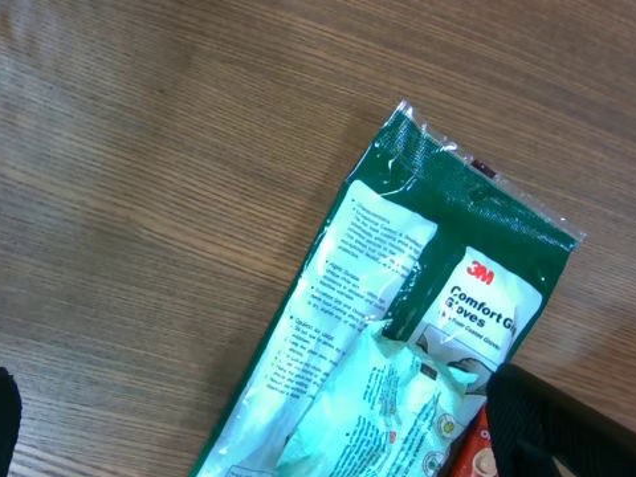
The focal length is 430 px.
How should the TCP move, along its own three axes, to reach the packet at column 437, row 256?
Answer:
right by 9.3 centimeters, down by 3.6 centimeters and forward by 13.1 centimeters
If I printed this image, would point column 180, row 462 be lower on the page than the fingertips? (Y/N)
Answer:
Y
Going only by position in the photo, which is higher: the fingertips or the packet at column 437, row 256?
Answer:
the packet at column 437, row 256
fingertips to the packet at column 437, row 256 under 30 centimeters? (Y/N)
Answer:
Y
